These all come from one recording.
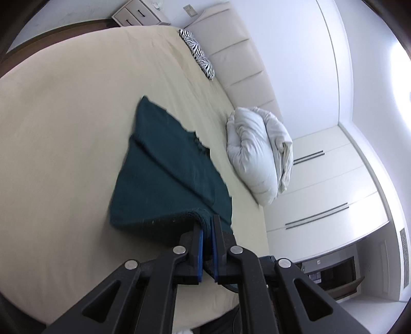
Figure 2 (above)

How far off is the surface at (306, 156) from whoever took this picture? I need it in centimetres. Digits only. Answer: 217.4
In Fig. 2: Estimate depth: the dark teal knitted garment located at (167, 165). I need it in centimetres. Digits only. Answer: 34.2
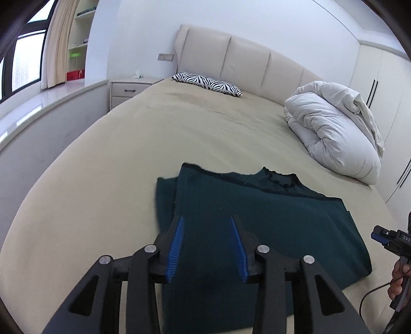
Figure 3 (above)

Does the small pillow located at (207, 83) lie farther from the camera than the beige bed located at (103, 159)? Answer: Yes.
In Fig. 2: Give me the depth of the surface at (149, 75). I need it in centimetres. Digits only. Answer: 40.2
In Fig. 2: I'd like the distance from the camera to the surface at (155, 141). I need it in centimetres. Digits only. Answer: 32.6
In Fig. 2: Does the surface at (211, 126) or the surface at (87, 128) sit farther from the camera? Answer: surface at (211, 126)
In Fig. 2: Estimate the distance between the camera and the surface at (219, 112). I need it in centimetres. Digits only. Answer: 117.5
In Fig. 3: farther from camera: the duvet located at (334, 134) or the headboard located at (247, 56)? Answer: headboard
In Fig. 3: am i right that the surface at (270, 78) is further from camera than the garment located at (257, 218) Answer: Yes.
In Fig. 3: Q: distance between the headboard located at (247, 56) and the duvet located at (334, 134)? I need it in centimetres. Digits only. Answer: 135.8
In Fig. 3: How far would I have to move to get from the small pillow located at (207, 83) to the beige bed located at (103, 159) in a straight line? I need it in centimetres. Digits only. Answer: 121.9
